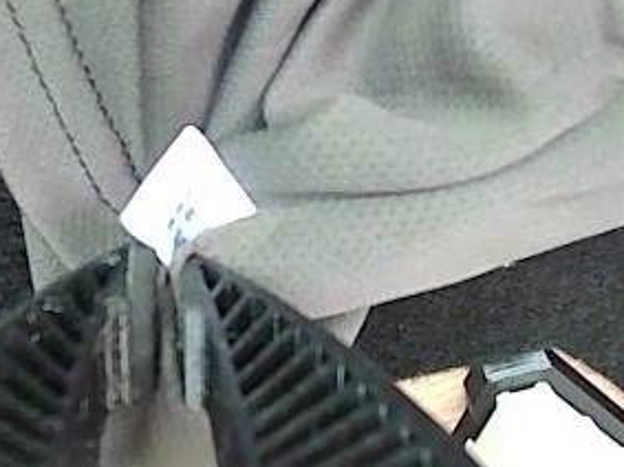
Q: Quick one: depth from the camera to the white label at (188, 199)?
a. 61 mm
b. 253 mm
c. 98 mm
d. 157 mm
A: d.
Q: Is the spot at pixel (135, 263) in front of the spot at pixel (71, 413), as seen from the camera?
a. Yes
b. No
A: b.
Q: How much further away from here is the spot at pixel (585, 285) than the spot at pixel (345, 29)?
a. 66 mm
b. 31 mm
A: a.
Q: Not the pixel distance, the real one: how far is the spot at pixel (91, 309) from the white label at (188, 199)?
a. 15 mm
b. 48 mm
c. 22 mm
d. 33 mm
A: d.
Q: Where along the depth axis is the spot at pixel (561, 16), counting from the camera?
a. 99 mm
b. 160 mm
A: b.
